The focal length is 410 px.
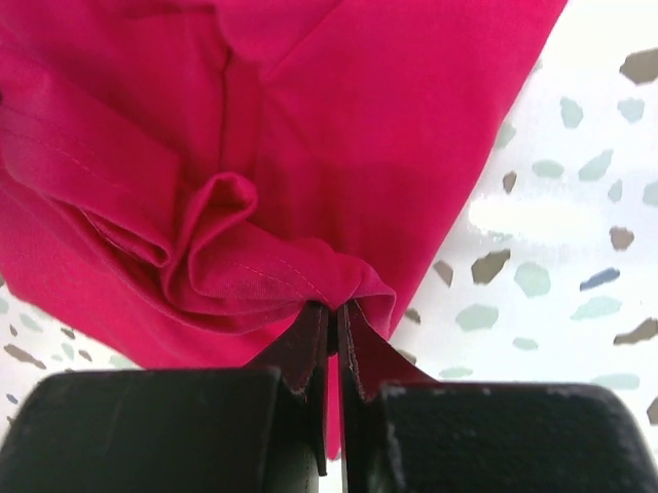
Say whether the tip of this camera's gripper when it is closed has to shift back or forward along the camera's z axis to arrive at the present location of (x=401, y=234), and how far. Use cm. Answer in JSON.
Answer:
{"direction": "forward", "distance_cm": 2.2}

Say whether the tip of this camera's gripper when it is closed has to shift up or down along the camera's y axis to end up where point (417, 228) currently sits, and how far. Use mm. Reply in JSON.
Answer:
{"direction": "up", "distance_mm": 28}

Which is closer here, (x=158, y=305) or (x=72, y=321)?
(x=158, y=305)

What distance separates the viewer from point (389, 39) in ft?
0.469

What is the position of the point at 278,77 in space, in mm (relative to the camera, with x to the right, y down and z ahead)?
(-23, -68, 157)

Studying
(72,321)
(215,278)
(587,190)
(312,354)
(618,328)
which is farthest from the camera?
(72,321)

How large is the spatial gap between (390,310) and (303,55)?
4.01 inches

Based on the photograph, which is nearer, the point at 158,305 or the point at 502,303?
the point at 158,305

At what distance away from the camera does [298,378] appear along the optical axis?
7.3 cm

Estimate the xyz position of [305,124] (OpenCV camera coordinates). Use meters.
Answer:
(-0.013, -0.052, 0.164)

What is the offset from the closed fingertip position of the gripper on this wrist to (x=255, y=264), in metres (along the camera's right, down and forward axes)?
(-0.025, -0.014, -0.017)

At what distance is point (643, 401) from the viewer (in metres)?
0.193

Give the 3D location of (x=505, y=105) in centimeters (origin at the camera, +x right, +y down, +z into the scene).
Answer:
(6.1, -5.3, 14.5)

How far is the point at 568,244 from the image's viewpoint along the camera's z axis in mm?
169

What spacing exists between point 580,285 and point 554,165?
56 millimetres

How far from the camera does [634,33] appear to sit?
0.135 meters

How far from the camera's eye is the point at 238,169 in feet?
0.585

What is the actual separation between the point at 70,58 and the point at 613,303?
252mm

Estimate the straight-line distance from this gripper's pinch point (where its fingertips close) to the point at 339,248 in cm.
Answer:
3.5

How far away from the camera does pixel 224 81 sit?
0.168 meters

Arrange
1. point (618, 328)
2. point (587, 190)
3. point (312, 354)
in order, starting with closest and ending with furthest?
point (312, 354) → point (587, 190) → point (618, 328)

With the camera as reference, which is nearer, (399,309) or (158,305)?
(158,305)

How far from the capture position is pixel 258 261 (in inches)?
5.22

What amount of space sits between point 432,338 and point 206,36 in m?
0.169

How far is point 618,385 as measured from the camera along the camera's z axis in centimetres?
19.2

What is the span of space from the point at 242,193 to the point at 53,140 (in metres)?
0.066

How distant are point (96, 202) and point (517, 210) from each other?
0.524 ft
